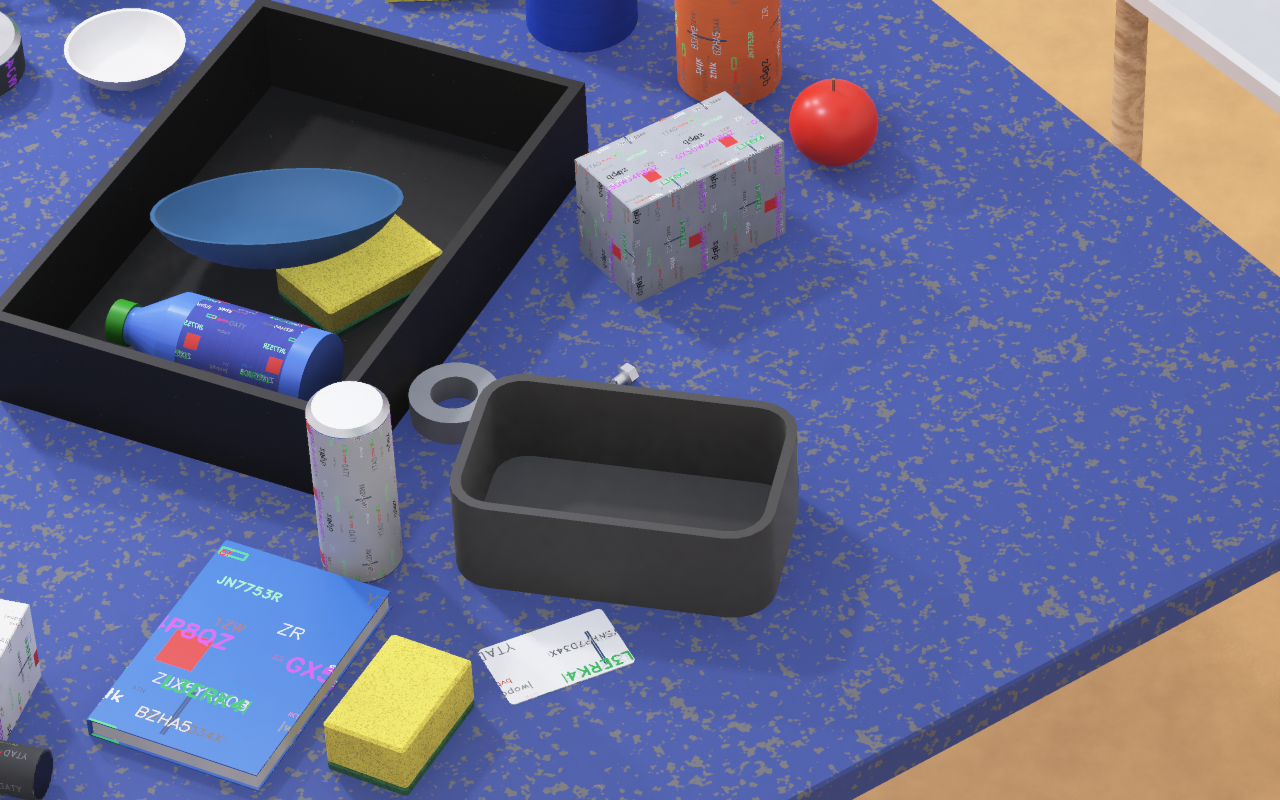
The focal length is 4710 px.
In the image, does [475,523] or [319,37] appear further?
[319,37]

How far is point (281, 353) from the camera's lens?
309.9 cm

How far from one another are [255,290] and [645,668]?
0.460 meters

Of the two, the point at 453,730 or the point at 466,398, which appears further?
the point at 466,398

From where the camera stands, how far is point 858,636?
117.09 inches

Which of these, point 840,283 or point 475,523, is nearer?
point 475,523

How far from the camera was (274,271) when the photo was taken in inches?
128.24

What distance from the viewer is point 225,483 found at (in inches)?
122.10

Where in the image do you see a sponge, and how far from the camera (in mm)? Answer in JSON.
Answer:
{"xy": [359, 279], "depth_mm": 3207}

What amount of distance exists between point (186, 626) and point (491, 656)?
0.195 metres

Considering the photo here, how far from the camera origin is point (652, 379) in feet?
10.381

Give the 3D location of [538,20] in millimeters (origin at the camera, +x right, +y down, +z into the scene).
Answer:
(-74, -277, 3433)

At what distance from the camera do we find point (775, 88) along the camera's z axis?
133.71 inches

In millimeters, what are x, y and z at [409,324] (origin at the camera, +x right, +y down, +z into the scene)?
(-152, -50, 3113)

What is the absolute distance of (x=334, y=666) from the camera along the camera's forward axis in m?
2.949

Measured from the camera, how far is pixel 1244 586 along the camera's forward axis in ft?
9.946

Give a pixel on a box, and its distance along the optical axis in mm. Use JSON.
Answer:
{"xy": [680, 196], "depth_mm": 3188}

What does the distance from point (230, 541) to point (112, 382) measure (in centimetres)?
15.0

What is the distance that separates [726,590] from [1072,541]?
0.764ft
